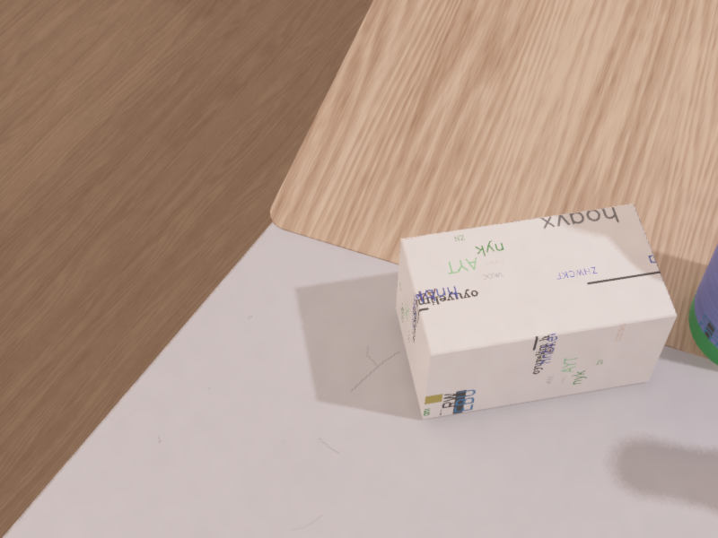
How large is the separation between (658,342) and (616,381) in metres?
0.042

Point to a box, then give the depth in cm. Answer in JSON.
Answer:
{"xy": [530, 309], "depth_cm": 64.6}

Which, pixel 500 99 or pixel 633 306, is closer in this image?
pixel 633 306

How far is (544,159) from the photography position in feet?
2.606

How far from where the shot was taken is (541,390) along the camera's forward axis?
0.689 m

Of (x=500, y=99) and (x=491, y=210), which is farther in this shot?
(x=500, y=99)

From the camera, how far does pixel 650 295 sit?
0.651 meters

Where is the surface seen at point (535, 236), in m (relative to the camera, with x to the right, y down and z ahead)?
(0.095, -0.018, 0.671)

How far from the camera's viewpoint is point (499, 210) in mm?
772

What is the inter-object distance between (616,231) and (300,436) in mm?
206

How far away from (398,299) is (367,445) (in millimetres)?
86

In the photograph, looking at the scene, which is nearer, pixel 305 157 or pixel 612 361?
pixel 612 361

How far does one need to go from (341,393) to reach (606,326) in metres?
0.156

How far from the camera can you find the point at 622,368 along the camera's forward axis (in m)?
0.686

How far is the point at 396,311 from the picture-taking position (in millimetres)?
732

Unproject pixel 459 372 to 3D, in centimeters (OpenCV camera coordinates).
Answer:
(5.3, 5.4, 65.2)

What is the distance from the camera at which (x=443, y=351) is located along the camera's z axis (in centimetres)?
63.2

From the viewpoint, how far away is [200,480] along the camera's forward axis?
0.672 metres
